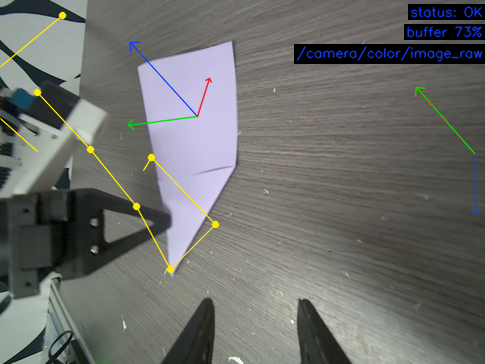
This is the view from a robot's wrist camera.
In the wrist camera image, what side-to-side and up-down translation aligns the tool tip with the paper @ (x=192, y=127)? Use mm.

left 60 mm, up 35 mm

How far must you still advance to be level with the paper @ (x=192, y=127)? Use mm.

roughly 158 mm

